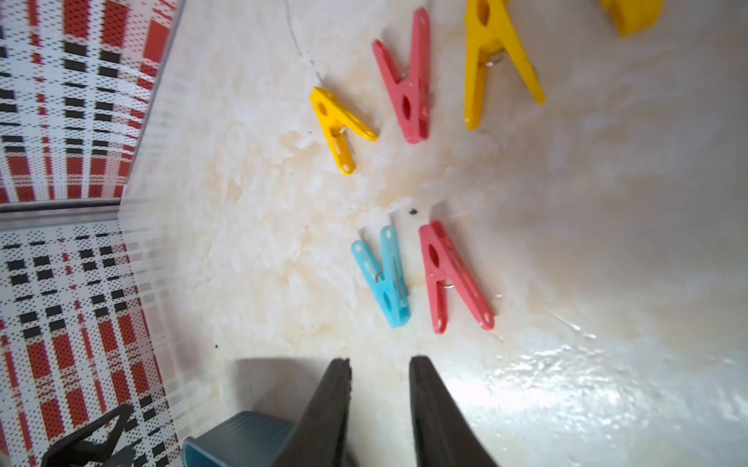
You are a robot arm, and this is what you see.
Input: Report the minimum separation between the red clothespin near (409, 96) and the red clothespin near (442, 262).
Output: 4 centimetres
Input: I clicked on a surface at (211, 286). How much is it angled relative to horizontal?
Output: 0 deg
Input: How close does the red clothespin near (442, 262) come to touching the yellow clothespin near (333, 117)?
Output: 6 centimetres
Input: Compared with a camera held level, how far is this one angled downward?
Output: 51 deg
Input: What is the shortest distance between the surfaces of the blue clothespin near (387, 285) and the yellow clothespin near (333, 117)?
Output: 4 centimetres
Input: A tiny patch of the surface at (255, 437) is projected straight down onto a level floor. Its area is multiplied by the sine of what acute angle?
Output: 10 deg
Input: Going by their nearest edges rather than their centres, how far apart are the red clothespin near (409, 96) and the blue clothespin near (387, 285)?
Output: 5 centimetres
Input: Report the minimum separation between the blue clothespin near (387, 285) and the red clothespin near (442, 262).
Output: 2 centimetres
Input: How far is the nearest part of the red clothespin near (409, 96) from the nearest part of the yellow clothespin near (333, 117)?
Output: 2 centimetres
